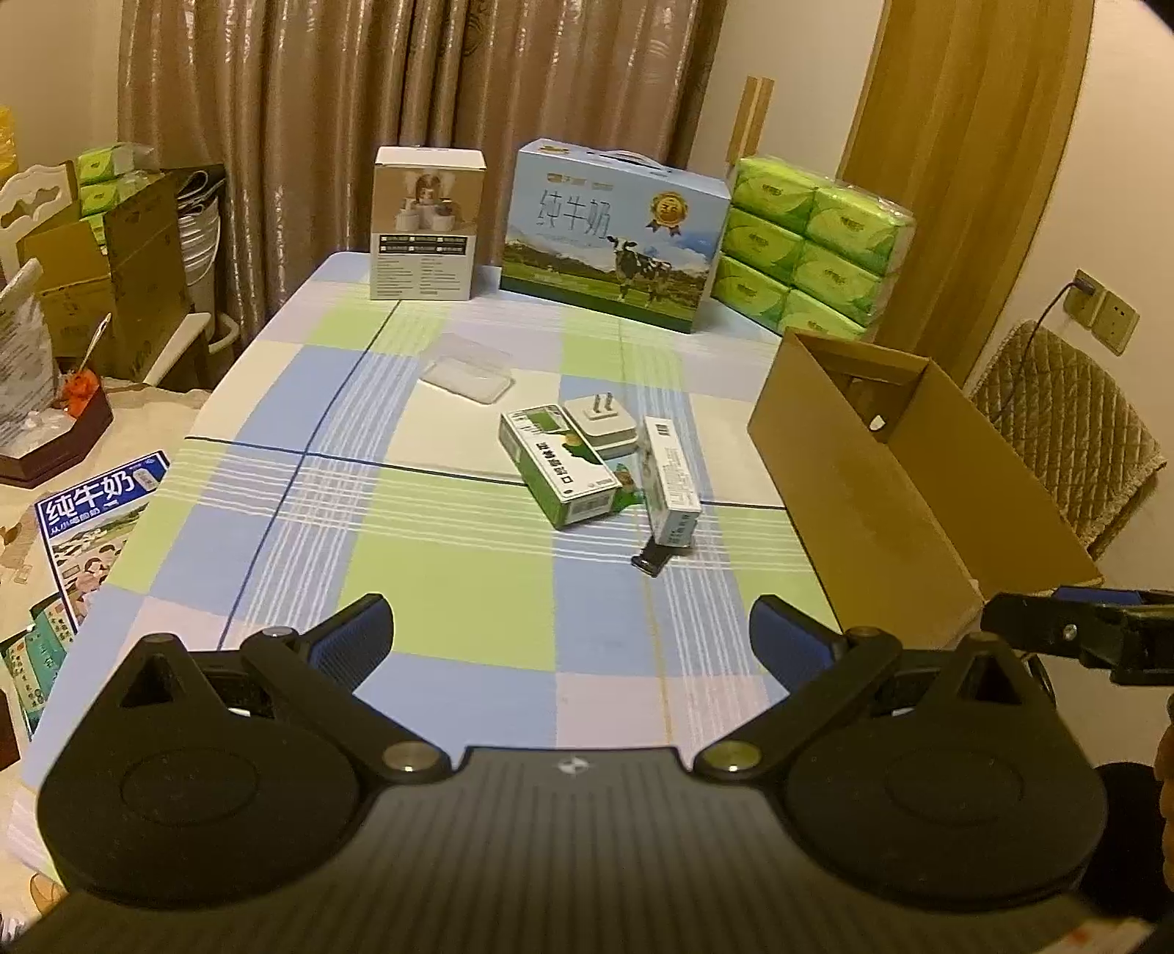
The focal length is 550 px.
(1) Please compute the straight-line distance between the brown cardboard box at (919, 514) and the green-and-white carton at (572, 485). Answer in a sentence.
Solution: It's about 9.8 inches.
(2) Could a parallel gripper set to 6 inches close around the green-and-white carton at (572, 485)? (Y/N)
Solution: Y
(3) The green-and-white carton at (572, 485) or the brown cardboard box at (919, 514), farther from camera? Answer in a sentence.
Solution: That's the green-and-white carton.
